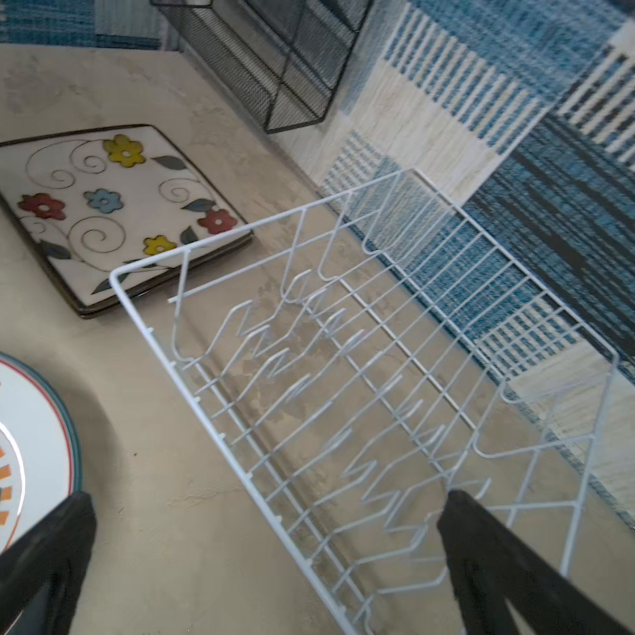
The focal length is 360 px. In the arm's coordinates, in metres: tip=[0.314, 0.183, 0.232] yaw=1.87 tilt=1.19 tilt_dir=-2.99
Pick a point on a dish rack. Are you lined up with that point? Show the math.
Dish rack: pixel (361, 360)
Where the gripper would land if lowered vertically: (161, 591)
Error right in the picture ≈ 0.196 m
Error up in the picture ≈ 0.221 m
Picture right, in the arm's axes = (cos(yaw), sin(yaw)) = (cos(1.87), sin(1.87)) = (-0.295, 0.956)
Picture up, in the arm's axes = (-sin(yaw), cos(yaw)) = (-0.956, -0.295)
Move = error right × picture right + error up × picture up = 0.196 × (-0.295, 0.956) + 0.221 × (-0.956, -0.295) = (-0.269, 0.122) m
Goal = tip + move = (0.314, 0.183) + (-0.269, 0.122) = (0.045, 0.305) m
Length of the move = √((-0.269)² + 0.122²) = 0.295 m
Lined up (within 0.02 m)? 0.295 ≥ 0.02, so no
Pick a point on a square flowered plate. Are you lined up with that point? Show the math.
Square flowered plate: pixel (103, 194)
Where the gripper would land if lowered vertically: (161, 591)
Error right in the picture ≈ -0.133 m
Error up in the picture ≈ 0.322 m
Picture right, in the arm's axes = (cos(yaw), sin(yaw)) = (cos(1.87), sin(1.87)) = (-0.295, 0.956)
Picture up, in the arm's axes = (-sin(yaw), cos(yaw)) = (-0.956, -0.295)
Move = error right × picture right + error up × picture up = -0.133 × (-0.295, 0.956) + 0.322 × (-0.956, -0.295) = (-0.269, -0.222) m
Goal = tip + move = (0.314, 0.183) + (-0.269, -0.222) = (0.045, -0.039) m
Length of the move = √((-0.269)² + (-0.222)²) = 0.349 m
Lined up (within 0.02 m)? 0.349 ≥ 0.02, so no
